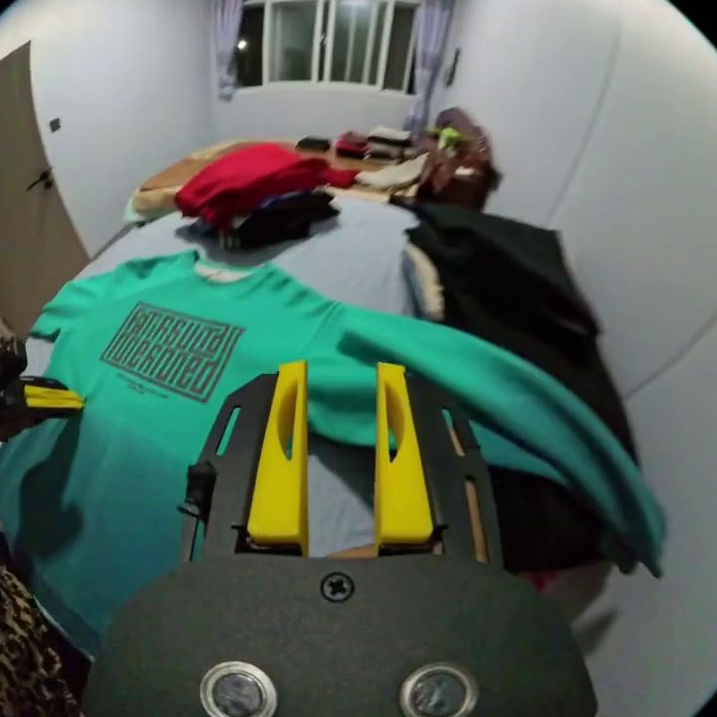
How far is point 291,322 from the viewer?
0.471 meters

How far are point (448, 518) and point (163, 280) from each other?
2.178 feet

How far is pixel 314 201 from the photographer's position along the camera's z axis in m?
0.663

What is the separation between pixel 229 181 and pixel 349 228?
334 mm

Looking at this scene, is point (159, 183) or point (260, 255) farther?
point (159, 183)

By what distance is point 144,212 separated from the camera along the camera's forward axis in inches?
55.60

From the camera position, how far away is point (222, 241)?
0.585 m

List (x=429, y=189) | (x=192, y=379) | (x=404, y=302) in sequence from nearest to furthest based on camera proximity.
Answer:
(x=192, y=379) → (x=404, y=302) → (x=429, y=189)

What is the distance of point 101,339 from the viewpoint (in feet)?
1.286

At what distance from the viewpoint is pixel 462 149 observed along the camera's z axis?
1332 mm

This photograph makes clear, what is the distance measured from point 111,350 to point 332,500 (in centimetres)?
48.0

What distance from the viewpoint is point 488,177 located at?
1.068m

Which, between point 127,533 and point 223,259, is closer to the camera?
point 127,533

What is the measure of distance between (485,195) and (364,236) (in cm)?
86.9

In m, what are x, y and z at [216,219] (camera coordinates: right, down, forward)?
(-0.323, -0.328, 0.539)

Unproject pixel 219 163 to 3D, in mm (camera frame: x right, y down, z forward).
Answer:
(-372, -545, 590)

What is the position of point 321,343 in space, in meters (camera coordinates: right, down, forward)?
(-0.059, -0.024, 0.442)

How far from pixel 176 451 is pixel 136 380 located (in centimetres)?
15.7

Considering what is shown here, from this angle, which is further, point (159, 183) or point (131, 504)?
point (159, 183)

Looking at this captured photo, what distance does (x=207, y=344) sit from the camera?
422 millimetres

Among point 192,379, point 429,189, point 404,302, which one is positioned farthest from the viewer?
point 429,189

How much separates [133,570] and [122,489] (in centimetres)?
11.6

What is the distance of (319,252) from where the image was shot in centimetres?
62.2
